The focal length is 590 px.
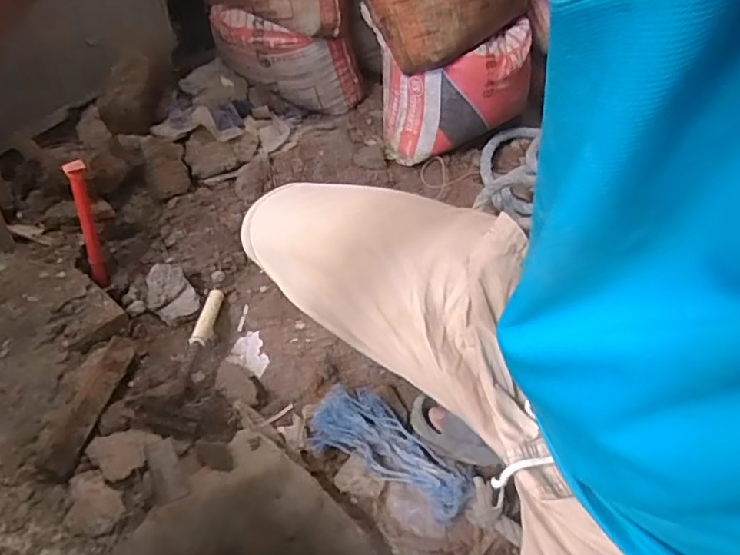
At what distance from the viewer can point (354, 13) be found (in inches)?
50.63

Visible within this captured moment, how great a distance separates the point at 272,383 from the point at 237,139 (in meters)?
0.51

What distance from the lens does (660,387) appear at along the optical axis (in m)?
0.24

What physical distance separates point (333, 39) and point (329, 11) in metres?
0.07

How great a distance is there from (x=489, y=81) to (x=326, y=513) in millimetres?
862

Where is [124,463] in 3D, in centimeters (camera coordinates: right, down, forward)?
(-33.6, 25.4, 80.0)

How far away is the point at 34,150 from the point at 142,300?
42.2cm

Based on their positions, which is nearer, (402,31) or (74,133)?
(402,31)

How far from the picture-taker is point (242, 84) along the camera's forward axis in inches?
50.53

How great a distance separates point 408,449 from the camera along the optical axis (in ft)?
2.62

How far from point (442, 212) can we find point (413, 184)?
23.29 inches

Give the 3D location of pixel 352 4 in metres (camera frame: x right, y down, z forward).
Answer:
(-0.038, -0.592, 1.270)

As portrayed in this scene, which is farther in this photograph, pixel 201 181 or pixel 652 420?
pixel 201 181

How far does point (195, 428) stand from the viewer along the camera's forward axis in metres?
0.85

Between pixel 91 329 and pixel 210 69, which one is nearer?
pixel 91 329

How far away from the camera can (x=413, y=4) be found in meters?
1.09

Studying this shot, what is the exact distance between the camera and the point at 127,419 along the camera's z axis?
0.83 m

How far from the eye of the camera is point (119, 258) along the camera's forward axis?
1.13 meters

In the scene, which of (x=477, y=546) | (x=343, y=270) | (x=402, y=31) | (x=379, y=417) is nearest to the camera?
(x=343, y=270)

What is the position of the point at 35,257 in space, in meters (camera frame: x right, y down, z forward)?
(-0.592, -0.036, 1.034)

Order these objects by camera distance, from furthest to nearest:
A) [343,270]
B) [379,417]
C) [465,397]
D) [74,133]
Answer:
[74,133]
[379,417]
[343,270]
[465,397]

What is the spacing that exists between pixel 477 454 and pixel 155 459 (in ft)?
1.46

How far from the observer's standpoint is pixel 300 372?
94.4 cm
